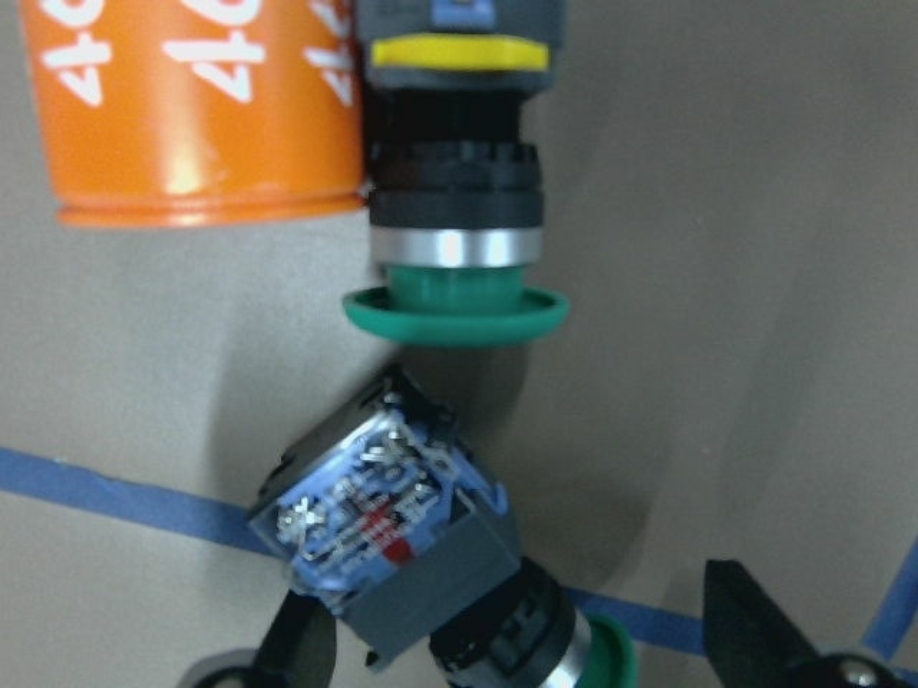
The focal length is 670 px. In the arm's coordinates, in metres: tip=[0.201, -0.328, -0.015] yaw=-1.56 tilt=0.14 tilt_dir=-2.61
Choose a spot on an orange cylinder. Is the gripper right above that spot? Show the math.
Orange cylinder: at (190, 113)
Spot straight below the gripper: (514, 584)
Offset right in the picture ≈ -0.048 m
Offset up in the picture ≈ 0.103 m
Picture right, in the arm's axes = (cos(yaw), sin(yaw)) = (cos(-1.56), sin(-1.56)) = (0.011, -1.000)
Picture up, in the arm's axes = (-sin(yaw), cos(yaw)) = (1.000, 0.011)
Move = offset right × picture right + offset up × picture up = -0.048 × (0.011, -1.000) + 0.103 × (1.000, 0.011) = (0.102, 0.049) m
Goal = tip + move = (0.201, -0.328) + (0.102, 0.049) = (0.303, -0.279) m
Distance to move = √(0.102² + 0.049²) = 0.113 m
Lined up (within 0.02 m)? 0.113 ≥ 0.02, so no
